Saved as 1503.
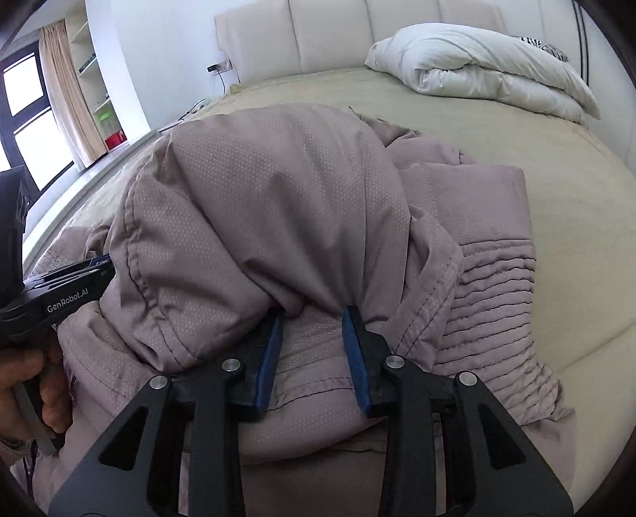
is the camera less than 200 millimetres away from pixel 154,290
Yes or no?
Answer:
yes
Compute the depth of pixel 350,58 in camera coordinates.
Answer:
992 millimetres
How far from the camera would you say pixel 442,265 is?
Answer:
117 millimetres
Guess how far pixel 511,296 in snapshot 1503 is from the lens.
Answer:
117 millimetres
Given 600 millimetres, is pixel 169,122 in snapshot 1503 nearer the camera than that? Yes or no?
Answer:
no
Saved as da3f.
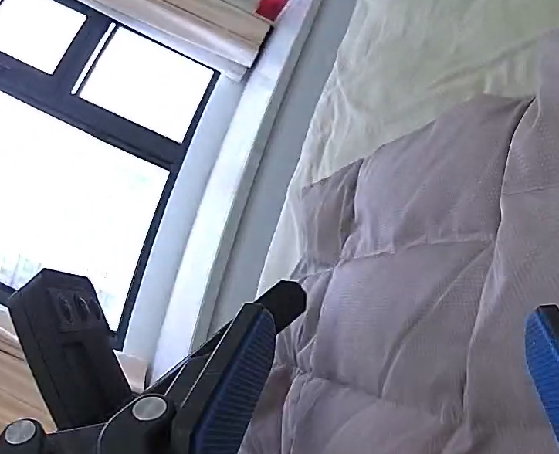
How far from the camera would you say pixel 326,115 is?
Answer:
696 millimetres
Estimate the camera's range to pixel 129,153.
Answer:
2386 millimetres
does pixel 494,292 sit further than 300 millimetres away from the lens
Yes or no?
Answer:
no
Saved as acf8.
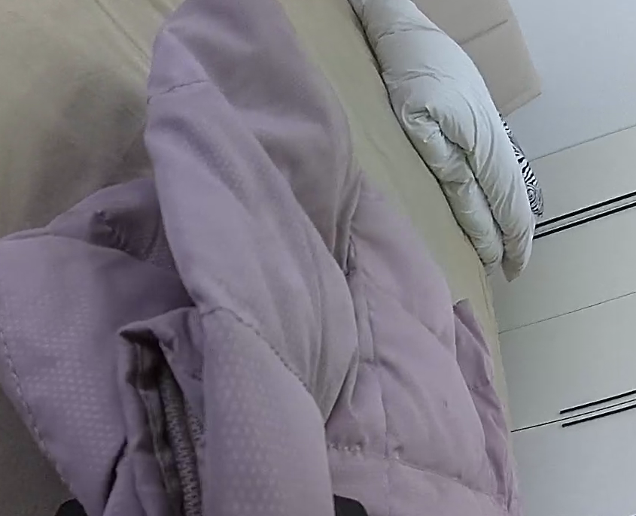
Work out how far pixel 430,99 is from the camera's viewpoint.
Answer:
1029 millimetres
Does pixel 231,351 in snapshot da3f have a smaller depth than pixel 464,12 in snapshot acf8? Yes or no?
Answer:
yes
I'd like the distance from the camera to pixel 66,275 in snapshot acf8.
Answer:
94 millimetres
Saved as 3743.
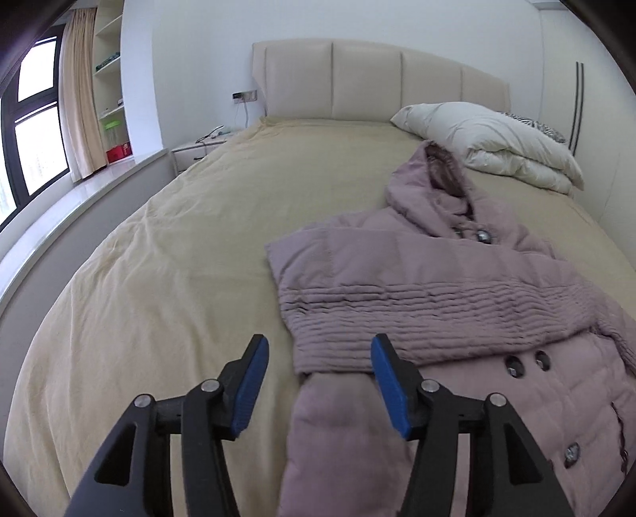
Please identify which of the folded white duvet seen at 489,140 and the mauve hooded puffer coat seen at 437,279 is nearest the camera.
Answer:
the mauve hooded puffer coat
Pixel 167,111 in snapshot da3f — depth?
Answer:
2453 millimetres
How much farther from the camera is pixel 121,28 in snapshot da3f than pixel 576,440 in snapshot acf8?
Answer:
699 millimetres
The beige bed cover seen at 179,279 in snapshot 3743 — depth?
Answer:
262 millimetres
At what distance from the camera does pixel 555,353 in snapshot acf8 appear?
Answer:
1932 millimetres
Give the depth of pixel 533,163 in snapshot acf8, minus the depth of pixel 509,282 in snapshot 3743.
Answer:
2250 millimetres
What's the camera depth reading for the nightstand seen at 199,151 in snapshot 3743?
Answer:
1312 millimetres
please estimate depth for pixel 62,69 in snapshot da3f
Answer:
2276 millimetres
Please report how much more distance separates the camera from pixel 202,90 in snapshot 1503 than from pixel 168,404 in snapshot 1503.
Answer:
1338 millimetres
